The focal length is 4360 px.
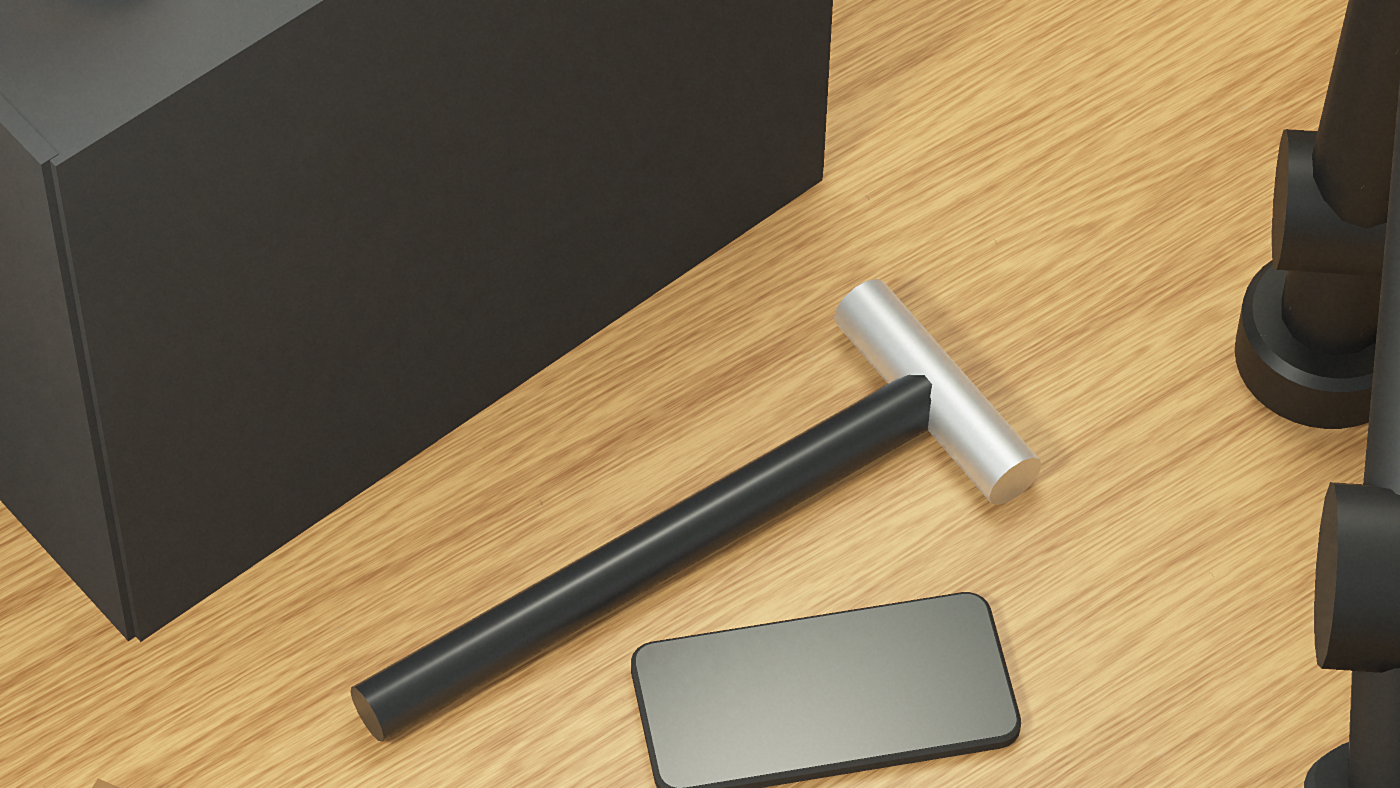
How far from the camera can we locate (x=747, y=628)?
175.8 cm

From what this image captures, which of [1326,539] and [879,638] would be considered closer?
[1326,539]

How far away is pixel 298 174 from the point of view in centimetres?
161.3

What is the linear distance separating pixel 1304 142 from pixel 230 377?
0.438 metres

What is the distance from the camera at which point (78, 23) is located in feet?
5.059

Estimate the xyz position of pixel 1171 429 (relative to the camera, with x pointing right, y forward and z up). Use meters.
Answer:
(0.198, 1.827, -0.015)

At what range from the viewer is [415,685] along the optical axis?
1.723m

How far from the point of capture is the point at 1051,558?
178.9cm

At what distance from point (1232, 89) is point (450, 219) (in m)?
0.407

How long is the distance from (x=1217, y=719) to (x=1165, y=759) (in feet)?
0.095

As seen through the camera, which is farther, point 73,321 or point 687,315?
point 687,315

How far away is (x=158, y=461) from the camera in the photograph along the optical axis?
1679 mm

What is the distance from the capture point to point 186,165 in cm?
155.9

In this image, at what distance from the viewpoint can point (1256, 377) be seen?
182.2 cm

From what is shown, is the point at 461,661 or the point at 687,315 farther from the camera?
the point at 687,315

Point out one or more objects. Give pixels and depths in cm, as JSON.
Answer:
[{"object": "phone", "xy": [825, 694], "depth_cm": 174.1}]

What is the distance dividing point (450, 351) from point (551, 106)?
0.418 feet

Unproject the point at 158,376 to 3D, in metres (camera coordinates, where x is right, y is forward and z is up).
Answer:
(-0.204, 1.639, 0.007)
